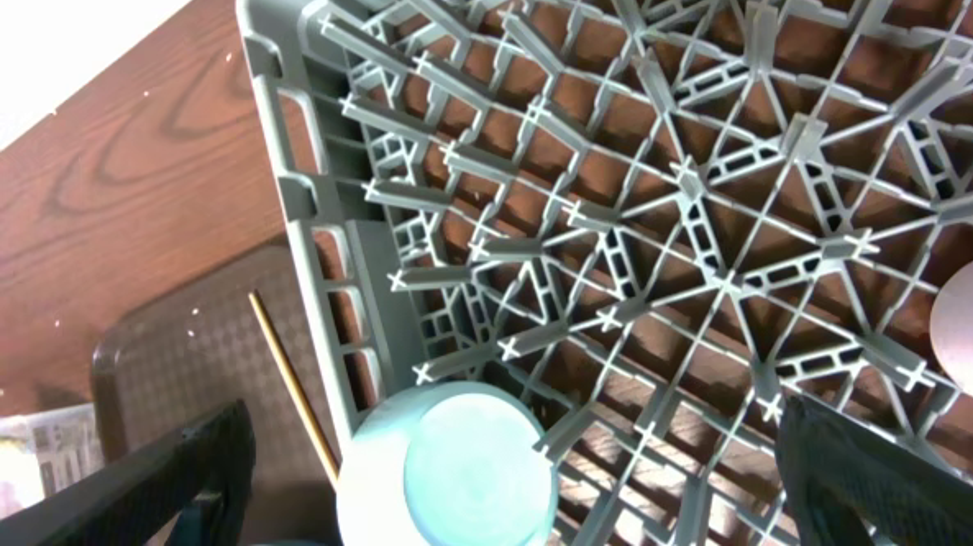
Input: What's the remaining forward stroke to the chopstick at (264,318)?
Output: about 29.7 centimeters
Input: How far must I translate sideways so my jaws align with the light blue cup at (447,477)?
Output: left: 3.6 centimeters
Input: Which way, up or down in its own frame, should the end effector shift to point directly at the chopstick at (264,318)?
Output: down
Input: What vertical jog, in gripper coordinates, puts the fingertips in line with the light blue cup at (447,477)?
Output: down: 13.7 centimeters
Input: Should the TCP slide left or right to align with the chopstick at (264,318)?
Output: left
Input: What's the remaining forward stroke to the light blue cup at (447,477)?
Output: about 11.6 centimeters
